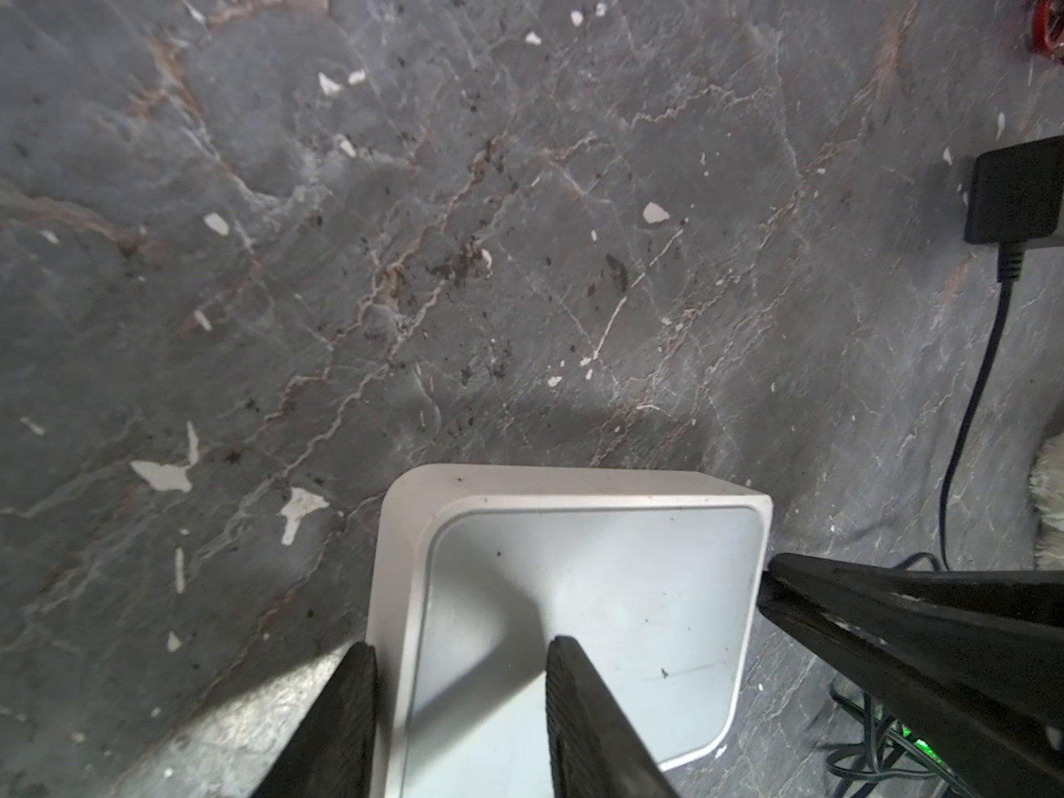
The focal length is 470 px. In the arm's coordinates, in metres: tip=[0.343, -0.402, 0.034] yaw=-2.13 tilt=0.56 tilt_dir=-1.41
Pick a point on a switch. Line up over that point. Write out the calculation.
Switch: pixel (594, 585)
Going straight down, the gripper lands at: (459, 674)
Error right in the image ≈ 0.031 m
Error up in the image ≈ 0.013 m
Image right, in the arm's axes = (cos(yaw), sin(yaw)) = (cos(-2.13), sin(-2.13)) = (-0.531, -0.848)
Image up, in the arm's axes = (-sin(yaw), cos(yaw)) = (0.848, -0.531)
Move = error right · image right + error up · image up = 0.031 · (-0.531, -0.848) + 0.013 · (0.848, -0.531) = (-0.005, -0.033) m
New position = tip + move = (0.343, -0.402) + (-0.005, -0.033) = (0.338, -0.435) m
Distance to move = √((-0.005)² + (-0.033)²) = 0.033 m
Lined up to begin with (within 0.02 m)? 0.033 ≥ 0.02, so no
